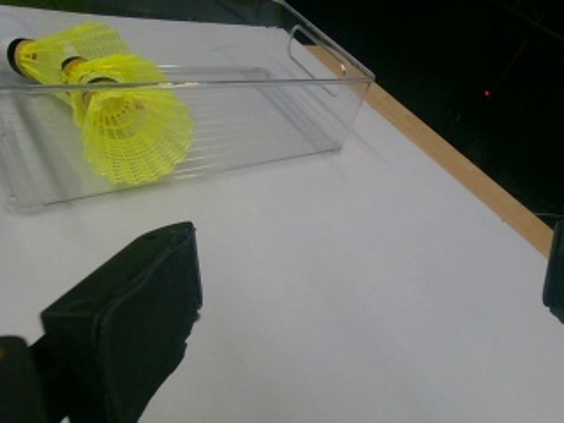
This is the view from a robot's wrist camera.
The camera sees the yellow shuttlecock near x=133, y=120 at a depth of 21.6 cm.
